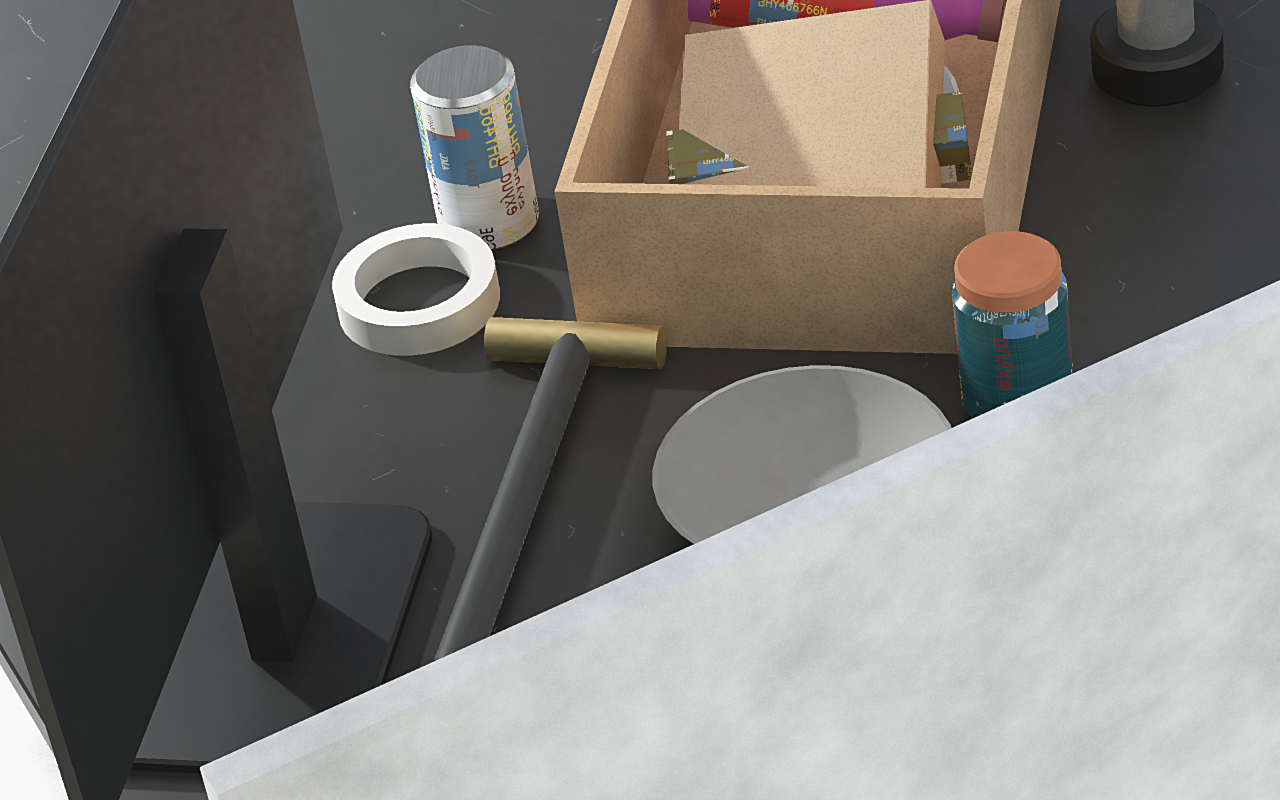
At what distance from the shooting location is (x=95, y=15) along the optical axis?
2.73m

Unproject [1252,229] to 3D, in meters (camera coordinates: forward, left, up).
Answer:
(2.381, -0.383, 0.107)

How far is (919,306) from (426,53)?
499 mm

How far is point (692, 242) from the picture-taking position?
2.31 m

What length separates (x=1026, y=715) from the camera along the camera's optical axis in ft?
6.11

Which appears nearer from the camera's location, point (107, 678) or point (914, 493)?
point (914, 493)

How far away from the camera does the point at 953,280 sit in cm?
228.8

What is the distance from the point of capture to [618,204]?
229.8 cm

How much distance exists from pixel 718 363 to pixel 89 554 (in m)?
0.54

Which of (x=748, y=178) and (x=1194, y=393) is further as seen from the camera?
(x=748, y=178)

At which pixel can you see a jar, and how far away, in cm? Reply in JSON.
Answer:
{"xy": [1009, 319], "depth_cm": 220.3}

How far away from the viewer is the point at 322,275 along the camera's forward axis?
2.29m

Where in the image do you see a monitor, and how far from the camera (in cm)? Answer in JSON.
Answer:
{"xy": [172, 409], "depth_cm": 204.2}

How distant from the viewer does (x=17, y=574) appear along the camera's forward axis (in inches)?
72.19

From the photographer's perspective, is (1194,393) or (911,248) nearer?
(1194,393)

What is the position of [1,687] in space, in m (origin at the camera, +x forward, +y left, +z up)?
(3.157, 0.529, -0.238)

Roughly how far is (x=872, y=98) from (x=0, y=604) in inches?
24.52

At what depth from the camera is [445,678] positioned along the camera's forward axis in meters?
1.67

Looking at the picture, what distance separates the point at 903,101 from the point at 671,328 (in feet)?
0.67
